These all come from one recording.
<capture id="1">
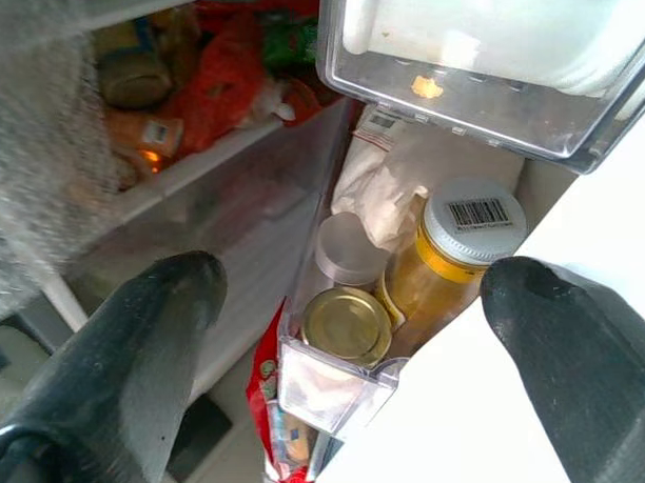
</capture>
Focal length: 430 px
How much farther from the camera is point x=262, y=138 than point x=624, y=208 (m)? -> approximately 0.462 metres
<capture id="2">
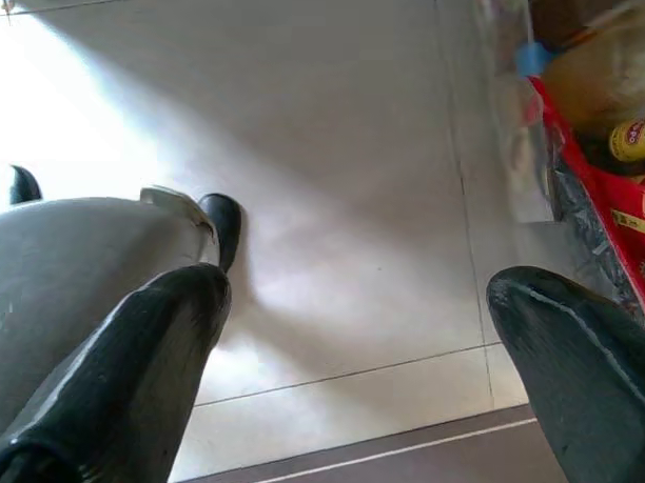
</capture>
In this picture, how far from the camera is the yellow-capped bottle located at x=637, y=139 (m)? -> approximately 0.339 metres
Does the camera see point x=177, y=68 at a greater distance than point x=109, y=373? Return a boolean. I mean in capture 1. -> true
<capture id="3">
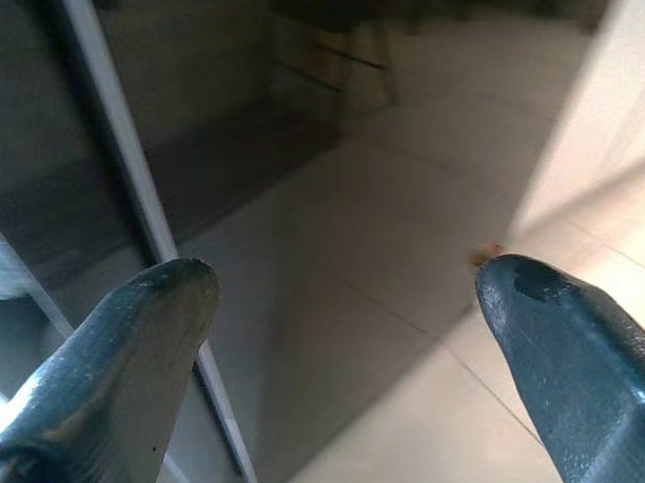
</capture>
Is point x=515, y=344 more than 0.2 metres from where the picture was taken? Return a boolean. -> false
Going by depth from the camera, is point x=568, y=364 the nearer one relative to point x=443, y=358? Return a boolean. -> true
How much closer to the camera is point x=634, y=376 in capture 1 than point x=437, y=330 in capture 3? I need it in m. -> 0.822 metres
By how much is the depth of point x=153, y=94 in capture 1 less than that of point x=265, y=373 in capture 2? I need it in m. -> 0.188 metres
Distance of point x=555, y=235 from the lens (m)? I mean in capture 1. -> approximately 0.106 metres
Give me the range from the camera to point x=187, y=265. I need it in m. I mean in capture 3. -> approximately 0.092 metres
